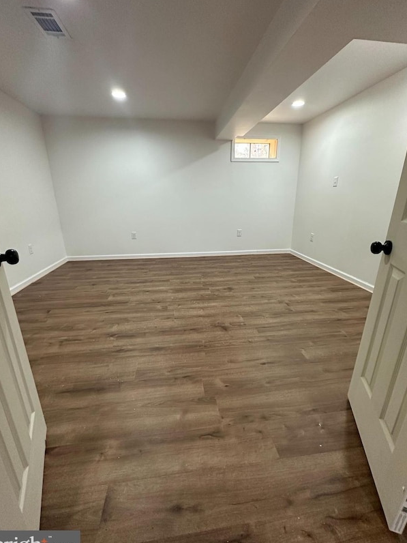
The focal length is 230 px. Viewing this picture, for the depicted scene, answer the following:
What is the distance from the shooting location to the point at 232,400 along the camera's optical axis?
139cm

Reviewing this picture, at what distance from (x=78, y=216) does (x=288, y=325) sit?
157 inches

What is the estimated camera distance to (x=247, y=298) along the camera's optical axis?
9.00 feet

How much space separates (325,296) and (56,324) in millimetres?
2986

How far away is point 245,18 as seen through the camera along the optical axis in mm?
1637

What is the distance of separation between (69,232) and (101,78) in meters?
2.63

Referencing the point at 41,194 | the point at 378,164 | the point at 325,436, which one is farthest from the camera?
the point at 41,194

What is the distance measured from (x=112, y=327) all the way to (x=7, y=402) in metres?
1.43

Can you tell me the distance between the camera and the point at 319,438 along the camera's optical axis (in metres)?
1.17

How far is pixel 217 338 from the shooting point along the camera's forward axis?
1981 mm

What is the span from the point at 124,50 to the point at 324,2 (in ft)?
5.49

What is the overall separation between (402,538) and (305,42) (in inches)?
98.1

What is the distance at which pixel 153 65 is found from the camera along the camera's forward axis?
2.24 m

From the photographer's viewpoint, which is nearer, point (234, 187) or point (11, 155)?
point (11, 155)

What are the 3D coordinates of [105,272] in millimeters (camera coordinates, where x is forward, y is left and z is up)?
(3746, 1601, -14)

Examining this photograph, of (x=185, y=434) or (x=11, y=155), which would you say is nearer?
(x=185, y=434)

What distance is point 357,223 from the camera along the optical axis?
315cm

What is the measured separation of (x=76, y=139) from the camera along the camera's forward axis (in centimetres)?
384

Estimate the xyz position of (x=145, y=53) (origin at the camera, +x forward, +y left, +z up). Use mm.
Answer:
(2051, 520, 1954)

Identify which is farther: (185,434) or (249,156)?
(249,156)

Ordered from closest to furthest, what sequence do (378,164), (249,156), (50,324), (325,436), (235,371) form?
(325,436) < (235,371) < (50,324) < (378,164) < (249,156)

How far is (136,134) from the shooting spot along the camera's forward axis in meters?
3.94

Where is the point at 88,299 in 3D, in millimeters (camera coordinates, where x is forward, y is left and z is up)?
(2785, 1395, -332)
